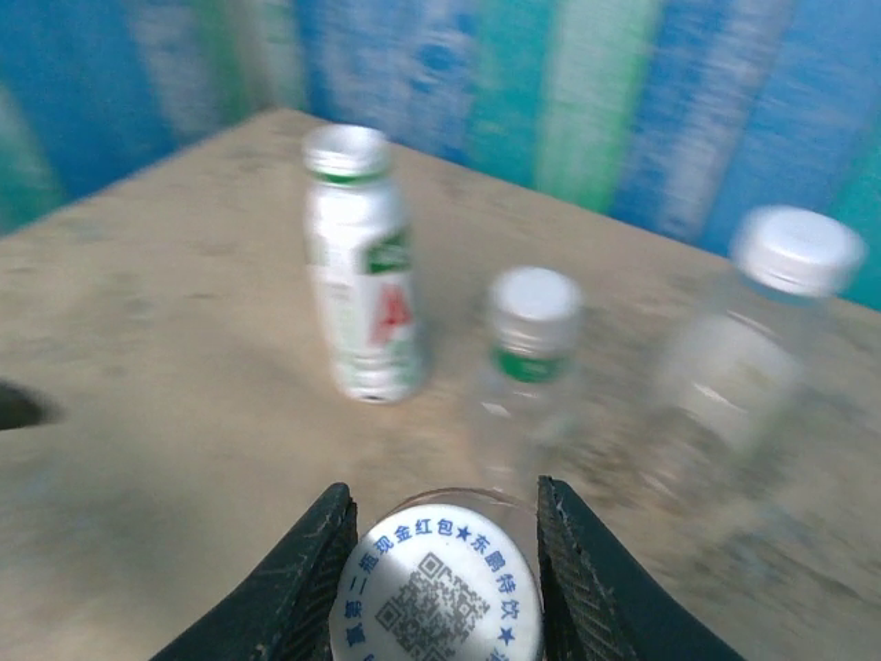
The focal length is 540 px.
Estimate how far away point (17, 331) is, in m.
0.472
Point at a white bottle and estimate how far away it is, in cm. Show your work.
Location: (525, 405)
Endpoints: (478, 383), (577, 386)
Size in the image = sqrt((577 - 478)^2 + (386 - 383)^2) = 99 px
Real size: about 5.5 cm
Distance from the camera = focal length * real size / size in the image = 540 * 5.5 / 99 = 30.0 cm
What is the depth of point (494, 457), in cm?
33.9
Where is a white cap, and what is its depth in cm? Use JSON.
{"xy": [796, 251], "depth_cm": 21.9}
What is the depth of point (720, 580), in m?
0.319
